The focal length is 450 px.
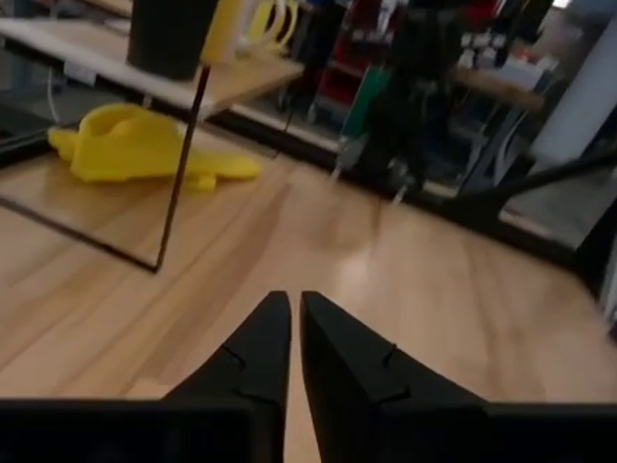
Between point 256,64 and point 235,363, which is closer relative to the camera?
point 235,363

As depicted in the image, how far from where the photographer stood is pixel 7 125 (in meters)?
1.529

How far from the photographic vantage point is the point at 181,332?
13.02 inches

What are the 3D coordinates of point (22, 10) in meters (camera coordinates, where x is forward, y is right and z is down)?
(2.557, -1.732, -1.344)

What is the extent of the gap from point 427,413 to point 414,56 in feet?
1.789

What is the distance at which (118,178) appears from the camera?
0.471 metres

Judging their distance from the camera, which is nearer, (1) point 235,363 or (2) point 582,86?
(1) point 235,363

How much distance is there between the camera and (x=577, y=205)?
15.911 feet

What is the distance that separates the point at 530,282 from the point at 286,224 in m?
0.367

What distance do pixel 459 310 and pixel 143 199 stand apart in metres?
0.370

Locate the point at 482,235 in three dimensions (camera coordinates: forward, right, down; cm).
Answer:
(76.7, 28.1, 0.7)

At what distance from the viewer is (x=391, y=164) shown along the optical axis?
76.1 cm

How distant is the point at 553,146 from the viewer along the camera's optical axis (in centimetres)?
518.7

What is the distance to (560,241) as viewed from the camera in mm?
804

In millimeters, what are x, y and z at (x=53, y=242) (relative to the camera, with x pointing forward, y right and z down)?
(362, -218, 9)

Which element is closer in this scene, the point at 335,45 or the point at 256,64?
the point at 256,64

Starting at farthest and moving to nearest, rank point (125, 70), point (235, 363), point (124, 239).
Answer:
point (124, 239) > point (125, 70) > point (235, 363)

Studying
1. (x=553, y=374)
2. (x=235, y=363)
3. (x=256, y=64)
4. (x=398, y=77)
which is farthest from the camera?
(x=398, y=77)

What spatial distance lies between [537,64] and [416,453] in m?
2.701

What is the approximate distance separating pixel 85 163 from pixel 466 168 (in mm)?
2445

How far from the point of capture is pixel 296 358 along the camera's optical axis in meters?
0.355

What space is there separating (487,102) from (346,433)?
2.677 metres

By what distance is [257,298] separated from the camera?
40.2 cm
